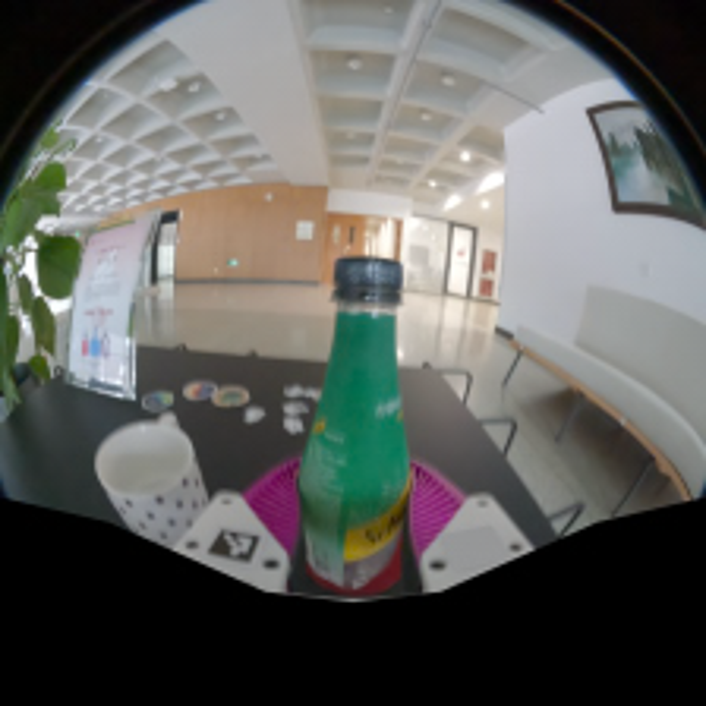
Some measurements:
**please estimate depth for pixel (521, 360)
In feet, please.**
7.5 ft.

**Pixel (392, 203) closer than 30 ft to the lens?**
Yes.

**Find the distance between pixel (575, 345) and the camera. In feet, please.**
5.0 ft.

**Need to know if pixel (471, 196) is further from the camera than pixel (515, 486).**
Yes.

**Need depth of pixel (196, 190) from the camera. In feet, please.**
18.5 ft.

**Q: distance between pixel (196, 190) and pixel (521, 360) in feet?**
26.7 ft.

